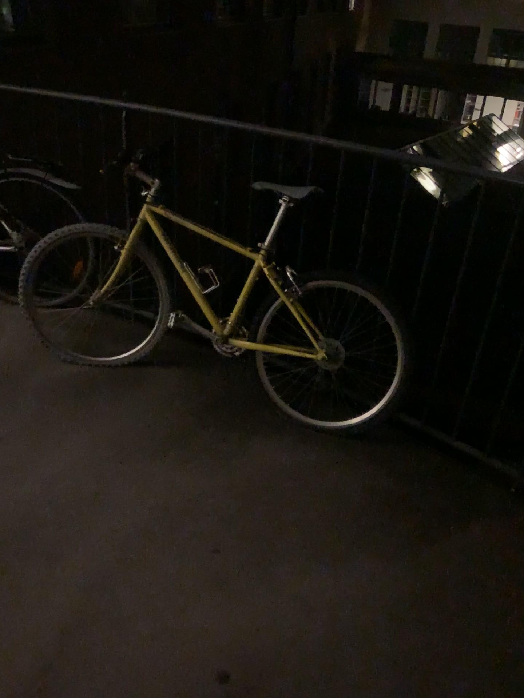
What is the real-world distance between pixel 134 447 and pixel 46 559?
0.52 m

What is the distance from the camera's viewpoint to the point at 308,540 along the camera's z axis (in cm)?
179

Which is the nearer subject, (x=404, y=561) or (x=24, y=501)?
(x=404, y=561)

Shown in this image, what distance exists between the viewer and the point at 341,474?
80.9 inches

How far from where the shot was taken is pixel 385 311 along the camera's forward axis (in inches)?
83.7

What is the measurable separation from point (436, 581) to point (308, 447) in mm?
660

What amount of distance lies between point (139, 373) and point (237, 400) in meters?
0.46

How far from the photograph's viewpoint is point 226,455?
2117mm

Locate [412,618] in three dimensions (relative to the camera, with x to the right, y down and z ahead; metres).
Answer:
(0.41, 0.75, 1.58)

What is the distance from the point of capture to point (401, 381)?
7.10 ft

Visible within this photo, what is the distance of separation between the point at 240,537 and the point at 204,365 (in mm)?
964

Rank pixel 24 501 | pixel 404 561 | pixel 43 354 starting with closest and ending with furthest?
pixel 404 561 → pixel 24 501 → pixel 43 354

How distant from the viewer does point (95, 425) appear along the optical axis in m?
2.22

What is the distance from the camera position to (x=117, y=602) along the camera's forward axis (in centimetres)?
158

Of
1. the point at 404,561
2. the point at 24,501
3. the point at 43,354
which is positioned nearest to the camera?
the point at 404,561

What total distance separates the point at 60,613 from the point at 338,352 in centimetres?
129

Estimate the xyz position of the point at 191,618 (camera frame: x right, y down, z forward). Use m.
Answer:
(-0.19, 0.74, 1.55)

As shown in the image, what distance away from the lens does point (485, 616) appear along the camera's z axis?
160cm

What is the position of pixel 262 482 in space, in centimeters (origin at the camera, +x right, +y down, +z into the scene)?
(0, 48, 200)

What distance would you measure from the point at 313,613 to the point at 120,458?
0.87 meters

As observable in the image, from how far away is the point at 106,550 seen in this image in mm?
1722

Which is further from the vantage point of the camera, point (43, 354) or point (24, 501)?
point (43, 354)
